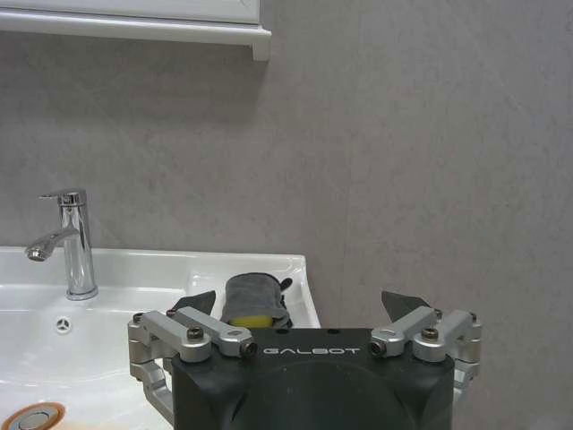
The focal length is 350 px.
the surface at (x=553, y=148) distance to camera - 0.70 m
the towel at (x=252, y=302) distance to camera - 0.52 m
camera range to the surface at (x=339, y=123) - 0.67 m
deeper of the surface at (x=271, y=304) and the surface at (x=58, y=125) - the surface at (x=58, y=125)
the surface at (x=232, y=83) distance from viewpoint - 0.65 m
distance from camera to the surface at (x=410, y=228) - 0.71 m
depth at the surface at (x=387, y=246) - 0.72 m
